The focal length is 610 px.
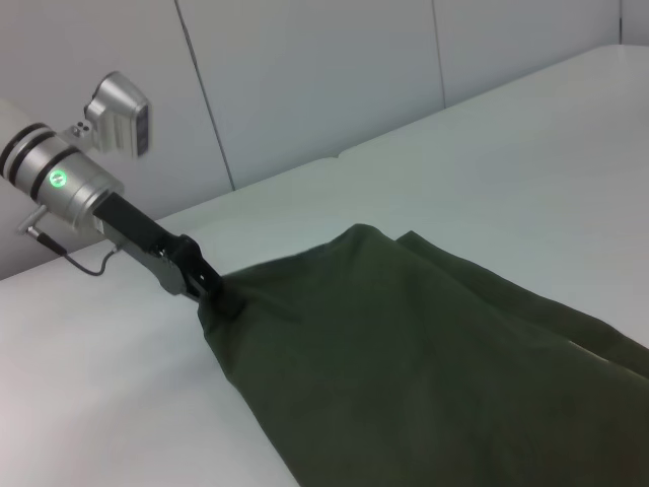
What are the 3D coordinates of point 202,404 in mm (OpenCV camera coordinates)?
(-99, 123, 477)

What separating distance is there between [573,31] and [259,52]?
0.584 m

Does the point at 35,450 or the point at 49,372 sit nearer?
the point at 35,450

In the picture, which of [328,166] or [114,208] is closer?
[114,208]

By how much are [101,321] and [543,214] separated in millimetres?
460

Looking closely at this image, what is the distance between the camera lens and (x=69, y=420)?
1.630 feet

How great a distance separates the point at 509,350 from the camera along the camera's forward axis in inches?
17.81

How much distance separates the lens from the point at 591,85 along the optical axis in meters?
0.949

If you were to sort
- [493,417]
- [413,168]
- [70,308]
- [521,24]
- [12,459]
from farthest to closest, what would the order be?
[521,24] → [413,168] → [70,308] → [12,459] → [493,417]

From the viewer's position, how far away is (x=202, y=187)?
2.914 ft

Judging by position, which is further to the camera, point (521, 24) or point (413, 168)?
point (521, 24)

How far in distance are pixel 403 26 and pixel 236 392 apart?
26.11 inches

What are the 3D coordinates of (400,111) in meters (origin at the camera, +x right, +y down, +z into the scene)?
(0.112, -0.216, 0.989)

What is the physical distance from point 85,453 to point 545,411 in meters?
0.328

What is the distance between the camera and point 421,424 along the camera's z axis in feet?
1.336

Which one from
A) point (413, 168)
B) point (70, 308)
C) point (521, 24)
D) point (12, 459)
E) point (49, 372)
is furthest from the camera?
point (521, 24)

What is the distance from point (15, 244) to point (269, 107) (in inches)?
15.15

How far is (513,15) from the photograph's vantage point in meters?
1.020

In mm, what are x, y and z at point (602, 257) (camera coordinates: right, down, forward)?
(235, 10, 535)

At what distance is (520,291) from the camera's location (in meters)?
0.515

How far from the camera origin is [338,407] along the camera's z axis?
439 millimetres

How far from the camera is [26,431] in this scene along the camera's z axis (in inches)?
19.56

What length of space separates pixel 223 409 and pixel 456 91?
735mm
